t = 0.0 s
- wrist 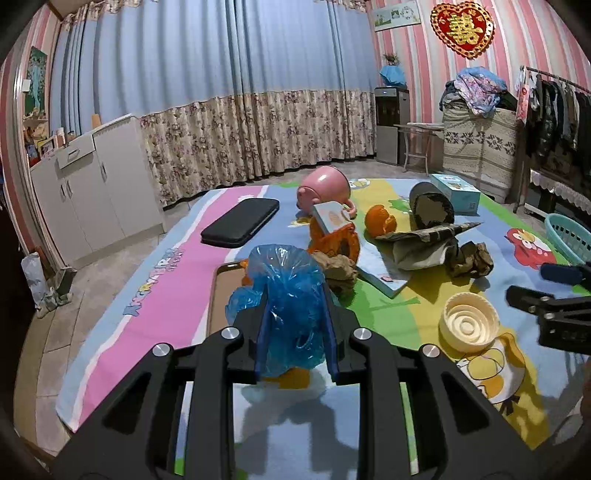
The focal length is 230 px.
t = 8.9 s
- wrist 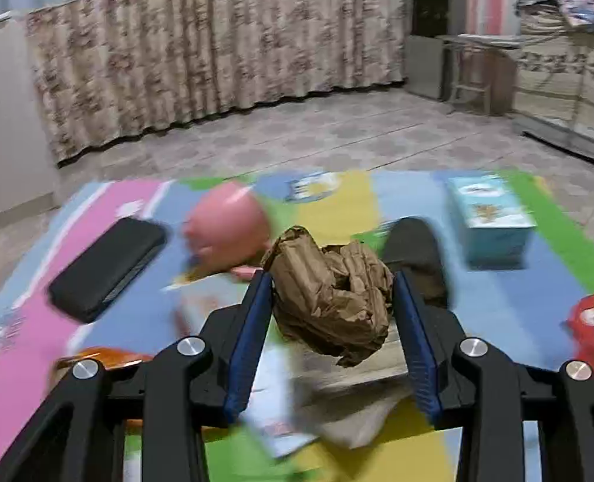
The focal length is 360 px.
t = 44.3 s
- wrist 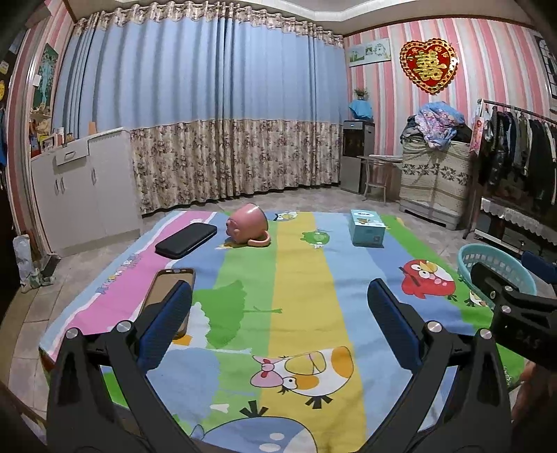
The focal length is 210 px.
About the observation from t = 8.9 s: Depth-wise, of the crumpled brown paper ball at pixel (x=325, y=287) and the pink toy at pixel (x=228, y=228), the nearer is the crumpled brown paper ball.
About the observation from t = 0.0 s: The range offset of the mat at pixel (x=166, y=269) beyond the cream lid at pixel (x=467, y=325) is thirteen centimetres.
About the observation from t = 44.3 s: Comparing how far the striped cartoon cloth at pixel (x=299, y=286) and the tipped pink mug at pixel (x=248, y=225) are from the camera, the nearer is the striped cartoon cloth.
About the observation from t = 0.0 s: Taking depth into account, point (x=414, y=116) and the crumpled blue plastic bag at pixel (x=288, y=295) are three hundred fifteen centimetres apart.
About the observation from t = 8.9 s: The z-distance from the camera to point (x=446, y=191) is forty-six centimetres.
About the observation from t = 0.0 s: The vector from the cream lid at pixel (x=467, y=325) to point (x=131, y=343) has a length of thirty-two centimetres.
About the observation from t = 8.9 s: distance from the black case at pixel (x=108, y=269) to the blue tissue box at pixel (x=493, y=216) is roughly forty centimetres
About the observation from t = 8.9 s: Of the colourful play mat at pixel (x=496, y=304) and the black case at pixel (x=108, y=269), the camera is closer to the colourful play mat.
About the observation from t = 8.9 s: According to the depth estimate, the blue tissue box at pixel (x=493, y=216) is thirty-three centimetres from the camera.
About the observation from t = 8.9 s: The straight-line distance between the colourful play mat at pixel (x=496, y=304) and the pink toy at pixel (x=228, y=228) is twenty-five centimetres.
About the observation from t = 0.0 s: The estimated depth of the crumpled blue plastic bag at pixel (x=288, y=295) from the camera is ten centimetres.
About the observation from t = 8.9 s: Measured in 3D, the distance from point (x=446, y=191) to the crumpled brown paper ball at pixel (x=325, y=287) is forty-one centimetres.
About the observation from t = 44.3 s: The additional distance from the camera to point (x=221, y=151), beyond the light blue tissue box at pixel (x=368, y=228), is one hundred eighty-four centimetres.
